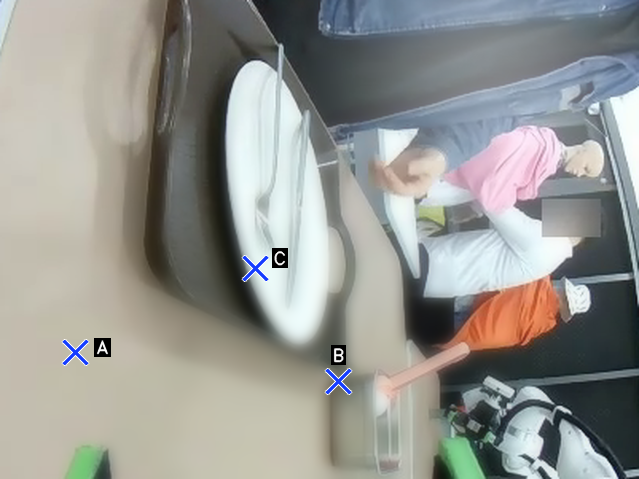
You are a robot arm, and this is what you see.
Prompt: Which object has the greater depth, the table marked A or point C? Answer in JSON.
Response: {"result": "point C"}

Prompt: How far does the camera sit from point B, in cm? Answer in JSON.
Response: {"result_cm": 66.6}

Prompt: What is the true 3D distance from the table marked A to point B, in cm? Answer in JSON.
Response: {"result_cm": 45.0}

